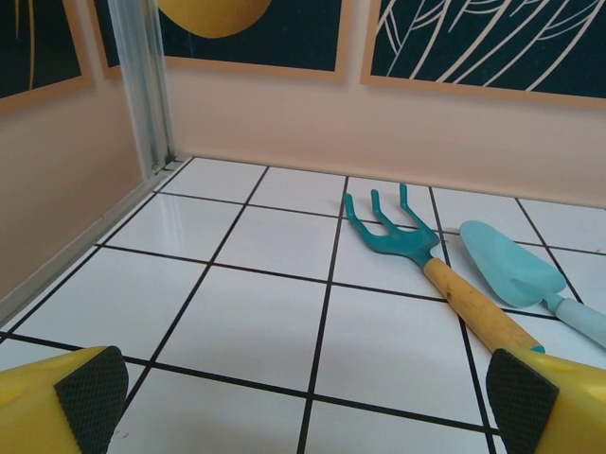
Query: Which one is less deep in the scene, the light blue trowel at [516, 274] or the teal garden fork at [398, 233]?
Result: the light blue trowel
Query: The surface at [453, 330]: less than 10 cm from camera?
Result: no
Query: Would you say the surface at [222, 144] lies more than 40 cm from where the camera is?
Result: yes
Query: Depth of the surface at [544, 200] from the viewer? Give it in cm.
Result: 46.9 cm
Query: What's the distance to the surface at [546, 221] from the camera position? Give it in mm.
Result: 396 mm
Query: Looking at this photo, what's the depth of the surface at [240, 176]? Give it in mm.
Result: 445 mm
